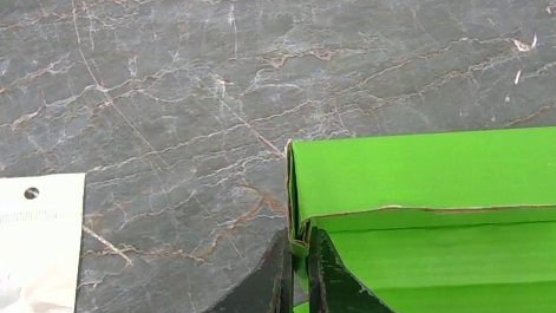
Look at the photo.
gripper approach offset of the white paper slip (cm): 3.6
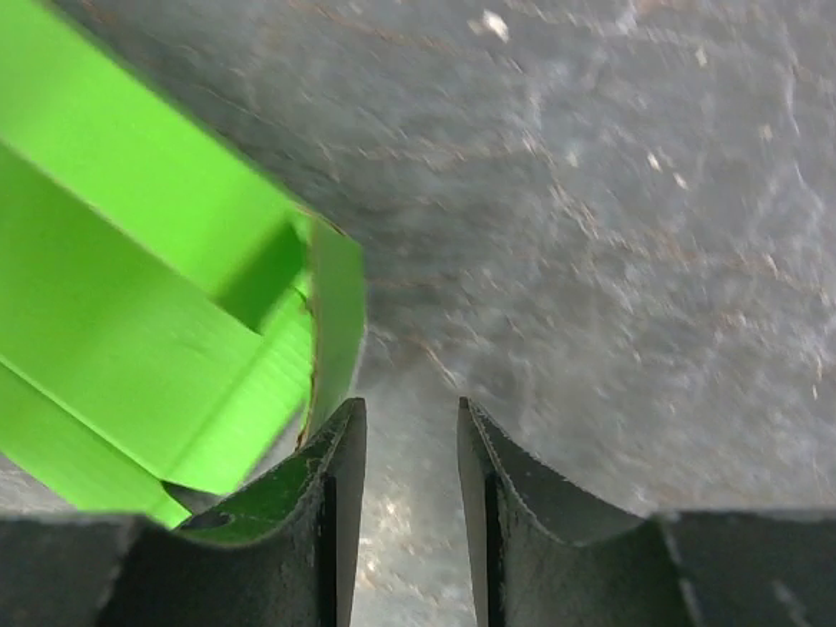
gripper approach offset of the lime-green thin card paper box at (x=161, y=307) (cm): 4.7
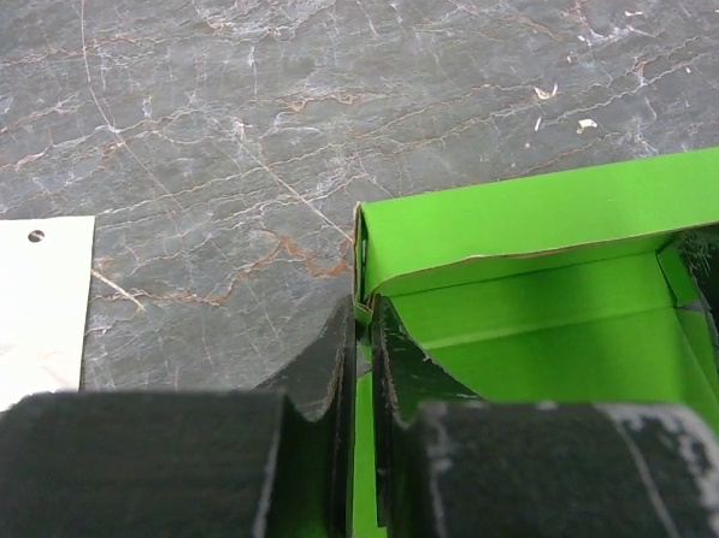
gripper approach offset of the white paper slip (cm): 4.1
